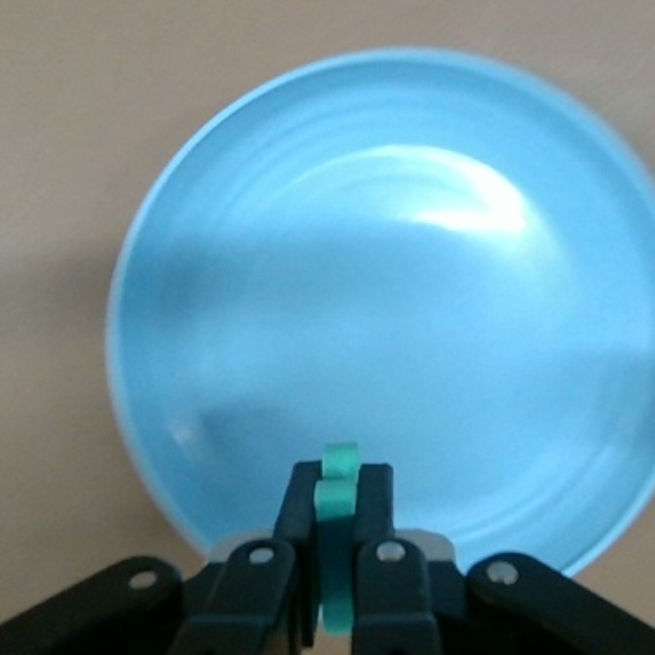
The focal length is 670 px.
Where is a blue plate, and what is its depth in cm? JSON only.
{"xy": [404, 255], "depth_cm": 24.2}
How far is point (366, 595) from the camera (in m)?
0.100
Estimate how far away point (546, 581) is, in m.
0.107
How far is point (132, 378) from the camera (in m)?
0.231
